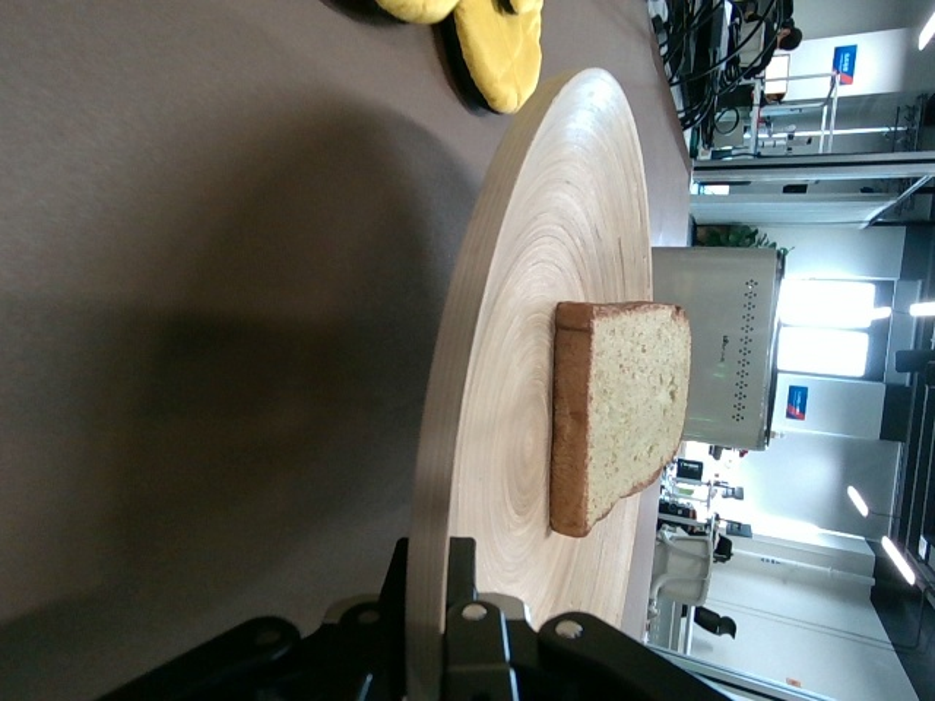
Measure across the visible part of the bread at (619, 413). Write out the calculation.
True size ≈ 9.4 cm
Edge pixels: (617, 501), (623, 304)
Size in pixels = √((623 - 617)² + (501 - 304)²) = 197 px
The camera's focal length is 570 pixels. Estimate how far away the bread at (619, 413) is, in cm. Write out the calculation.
Depth = focal length × true size / size in pixels = 570 × 9.4 / 197 = 27.2 cm
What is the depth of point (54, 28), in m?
0.120
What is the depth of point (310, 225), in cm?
19.3
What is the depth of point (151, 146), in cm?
14.0
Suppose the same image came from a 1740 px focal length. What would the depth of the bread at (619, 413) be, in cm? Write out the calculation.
Depth = focal length × true size / size in pixels = 1740 × 9.4 / 197 = 83.0 cm
